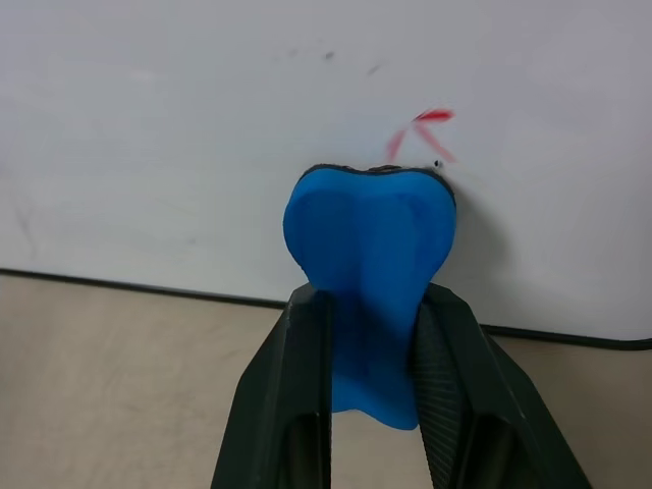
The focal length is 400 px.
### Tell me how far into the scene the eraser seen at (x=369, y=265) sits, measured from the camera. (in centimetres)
8.3 centimetres

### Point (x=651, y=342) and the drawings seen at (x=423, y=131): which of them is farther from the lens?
point (x=651, y=342)

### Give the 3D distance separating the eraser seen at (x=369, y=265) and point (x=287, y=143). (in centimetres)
3.3 centimetres

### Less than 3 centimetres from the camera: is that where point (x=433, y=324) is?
no

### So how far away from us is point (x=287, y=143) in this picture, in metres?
0.091 metres

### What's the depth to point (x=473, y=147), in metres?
0.081 metres

